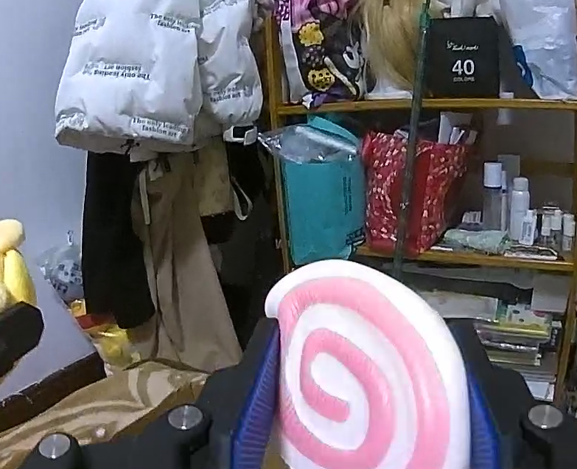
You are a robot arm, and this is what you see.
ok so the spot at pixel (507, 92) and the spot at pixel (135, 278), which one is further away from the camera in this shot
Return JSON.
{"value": "spot at pixel (135, 278)"}
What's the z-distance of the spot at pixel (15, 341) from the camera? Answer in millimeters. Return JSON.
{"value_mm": 141}
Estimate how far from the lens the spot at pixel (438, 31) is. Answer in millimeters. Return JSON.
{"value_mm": 809}
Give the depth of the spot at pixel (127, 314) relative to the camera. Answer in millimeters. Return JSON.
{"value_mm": 1112}
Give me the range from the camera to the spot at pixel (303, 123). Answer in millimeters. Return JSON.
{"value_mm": 1023}
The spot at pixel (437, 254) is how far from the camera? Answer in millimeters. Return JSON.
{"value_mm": 925}
